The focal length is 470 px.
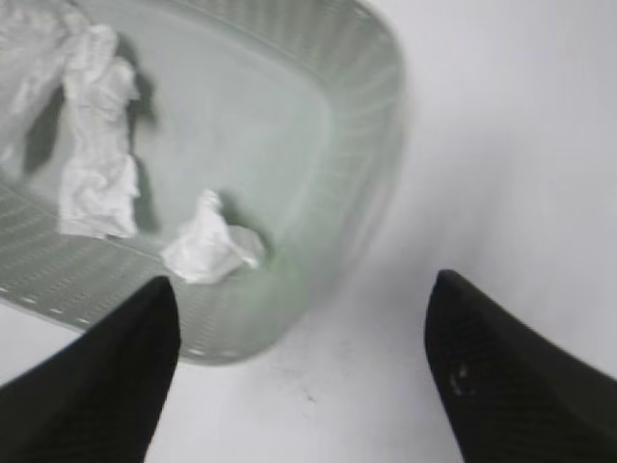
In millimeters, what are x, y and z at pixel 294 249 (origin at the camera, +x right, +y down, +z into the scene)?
(-9, 19, 254)

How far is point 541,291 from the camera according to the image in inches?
9.93

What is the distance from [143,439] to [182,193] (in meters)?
0.170

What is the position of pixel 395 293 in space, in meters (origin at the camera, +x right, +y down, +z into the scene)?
(0.046, 0.043, 0.255)

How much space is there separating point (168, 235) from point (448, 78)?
0.555ft

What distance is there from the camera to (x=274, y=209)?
253mm

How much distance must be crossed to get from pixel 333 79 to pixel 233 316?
0.405 feet

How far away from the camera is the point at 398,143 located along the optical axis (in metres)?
0.249

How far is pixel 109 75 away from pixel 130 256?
94 millimetres

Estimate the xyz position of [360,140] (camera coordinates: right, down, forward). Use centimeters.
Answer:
(2.5, -3.7, 23.5)

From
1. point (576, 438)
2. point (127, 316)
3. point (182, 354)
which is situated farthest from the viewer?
point (182, 354)

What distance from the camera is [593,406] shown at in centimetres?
6.6

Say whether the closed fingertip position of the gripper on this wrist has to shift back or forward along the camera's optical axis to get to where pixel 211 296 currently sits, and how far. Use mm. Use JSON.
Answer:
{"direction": "forward", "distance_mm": 120}

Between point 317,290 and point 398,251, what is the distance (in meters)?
0.049

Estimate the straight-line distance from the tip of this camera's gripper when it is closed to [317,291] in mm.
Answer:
136

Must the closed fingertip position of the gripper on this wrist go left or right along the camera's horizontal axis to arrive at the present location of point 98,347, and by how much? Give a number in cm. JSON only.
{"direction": "left", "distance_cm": 3.7}

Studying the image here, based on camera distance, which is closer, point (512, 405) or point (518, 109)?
point (512, 405)

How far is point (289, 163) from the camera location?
0.251 meters

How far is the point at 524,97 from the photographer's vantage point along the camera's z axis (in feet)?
0.803

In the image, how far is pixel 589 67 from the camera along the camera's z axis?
0.242 meters

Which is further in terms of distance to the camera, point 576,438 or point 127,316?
point 127,316

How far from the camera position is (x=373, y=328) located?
25.7 cm

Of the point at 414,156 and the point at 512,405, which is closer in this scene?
the point at 512,405

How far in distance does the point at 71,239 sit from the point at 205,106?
0.097m

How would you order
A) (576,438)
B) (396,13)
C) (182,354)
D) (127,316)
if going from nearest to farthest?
(576,438)
(127,316)
(182,354)
(396,13)

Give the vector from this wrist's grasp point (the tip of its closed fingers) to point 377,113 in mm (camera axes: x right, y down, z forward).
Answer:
(31, -71, 94)

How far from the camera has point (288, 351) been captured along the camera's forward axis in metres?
0.259
